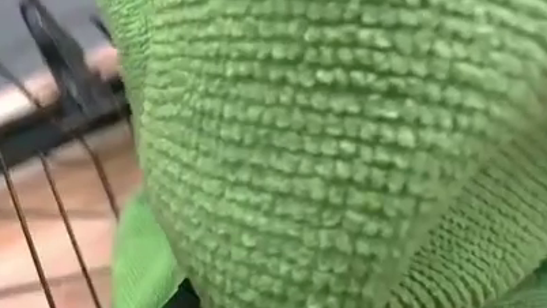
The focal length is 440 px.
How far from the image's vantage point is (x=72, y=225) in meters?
0.245

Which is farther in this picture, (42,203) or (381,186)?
(42,203)

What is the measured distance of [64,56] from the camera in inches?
10.02

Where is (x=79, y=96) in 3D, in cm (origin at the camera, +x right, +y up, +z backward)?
(-11.5, 3.5, -25.1)

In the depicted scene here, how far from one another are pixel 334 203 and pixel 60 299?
0.753 feet

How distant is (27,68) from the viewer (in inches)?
10.74

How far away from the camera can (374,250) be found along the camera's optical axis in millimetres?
60

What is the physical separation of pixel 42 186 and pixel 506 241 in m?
0.245

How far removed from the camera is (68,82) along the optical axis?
0.823 feet

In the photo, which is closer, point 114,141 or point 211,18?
point 211,18

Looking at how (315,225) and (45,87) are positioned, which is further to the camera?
(45,87)

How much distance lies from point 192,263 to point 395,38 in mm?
42

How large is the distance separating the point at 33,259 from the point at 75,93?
10.2 centimetres

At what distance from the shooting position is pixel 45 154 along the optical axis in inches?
9.91

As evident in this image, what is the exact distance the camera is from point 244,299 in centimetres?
6.1

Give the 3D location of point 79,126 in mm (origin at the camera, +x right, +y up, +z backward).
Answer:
(-115, 17, -249)

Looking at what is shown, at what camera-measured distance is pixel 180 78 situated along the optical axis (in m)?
0.069
